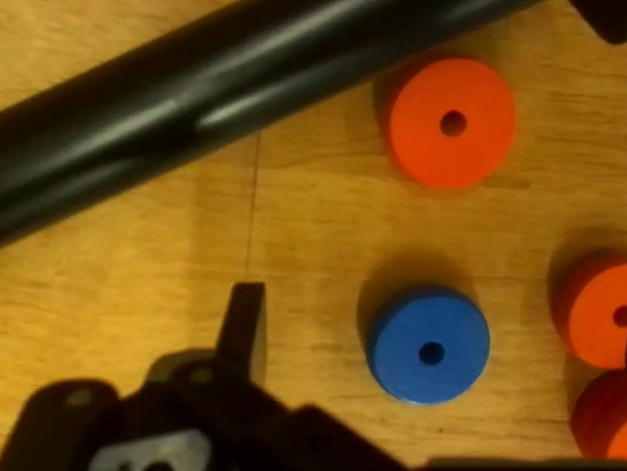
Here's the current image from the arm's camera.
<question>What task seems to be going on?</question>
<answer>Perhaps picking up or sorting discs</answer>
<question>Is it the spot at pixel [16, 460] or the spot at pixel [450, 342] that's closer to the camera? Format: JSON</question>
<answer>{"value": "spot at pixel [16, 460]"}</answer>
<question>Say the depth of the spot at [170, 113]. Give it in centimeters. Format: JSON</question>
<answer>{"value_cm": 14.2}</answer>
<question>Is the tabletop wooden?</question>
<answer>Yes, it looks like wood</answer>
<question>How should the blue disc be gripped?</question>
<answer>By its opposite sides</answer>
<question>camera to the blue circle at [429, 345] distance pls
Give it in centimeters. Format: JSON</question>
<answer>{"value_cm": 20.7}</answer>
